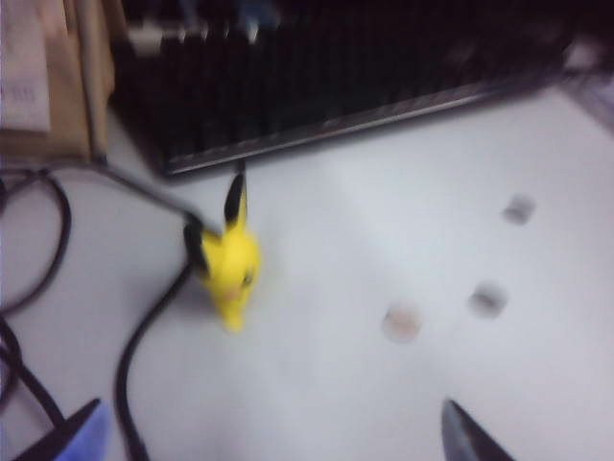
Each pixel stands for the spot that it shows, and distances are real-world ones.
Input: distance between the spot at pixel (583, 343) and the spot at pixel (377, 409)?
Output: 5.2 inches
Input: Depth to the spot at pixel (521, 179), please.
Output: 14.2 inches
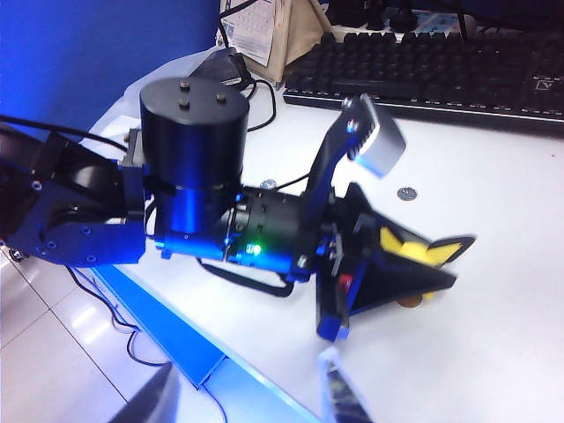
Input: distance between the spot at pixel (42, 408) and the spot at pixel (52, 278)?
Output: 20.1 inches
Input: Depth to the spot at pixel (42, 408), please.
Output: 44.4 inches
